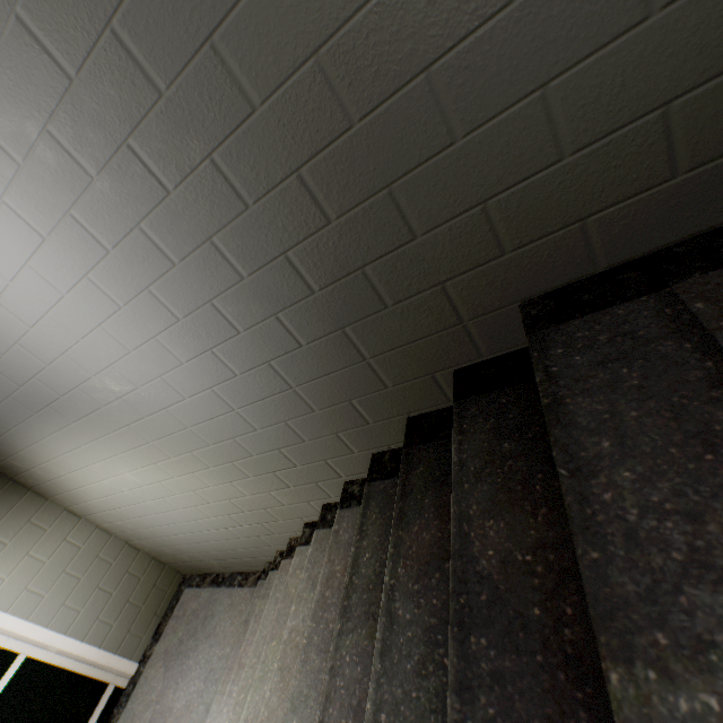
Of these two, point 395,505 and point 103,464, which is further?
point 103,464

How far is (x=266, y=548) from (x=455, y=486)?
2.54 meters

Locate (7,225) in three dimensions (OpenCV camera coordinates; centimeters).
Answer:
(-132, -51, 135)

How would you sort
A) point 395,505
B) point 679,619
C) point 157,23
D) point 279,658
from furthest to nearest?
1. point 279,658
2. point 395,505
3. point 157,23
4. point 679,619

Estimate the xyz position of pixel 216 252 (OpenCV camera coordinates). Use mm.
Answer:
(-498, -374, 1241)

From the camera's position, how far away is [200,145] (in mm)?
1023

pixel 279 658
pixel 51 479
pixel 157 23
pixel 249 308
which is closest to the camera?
pixel 157 23

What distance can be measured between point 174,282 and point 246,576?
3.15m

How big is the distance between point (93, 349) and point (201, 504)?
57.1 inches

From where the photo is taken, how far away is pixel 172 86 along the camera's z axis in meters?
0.94

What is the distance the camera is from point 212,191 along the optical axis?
1104mm

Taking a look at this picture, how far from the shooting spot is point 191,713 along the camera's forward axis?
8.96 feet

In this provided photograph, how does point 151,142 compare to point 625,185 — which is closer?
point 625,185

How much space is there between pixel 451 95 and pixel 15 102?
4.06 ft

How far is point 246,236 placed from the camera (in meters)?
1.18

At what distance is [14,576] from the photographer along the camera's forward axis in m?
2.93

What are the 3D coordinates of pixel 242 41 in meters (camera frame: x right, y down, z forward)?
(-0.28, -0.76, 0.85)

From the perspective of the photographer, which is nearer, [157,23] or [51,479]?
[157,23]

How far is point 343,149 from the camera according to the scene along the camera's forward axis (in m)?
0.96

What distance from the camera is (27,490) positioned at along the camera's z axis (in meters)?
3.16

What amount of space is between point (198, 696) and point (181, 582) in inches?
52.3

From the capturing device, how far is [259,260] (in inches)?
48.3

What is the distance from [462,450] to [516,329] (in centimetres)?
45
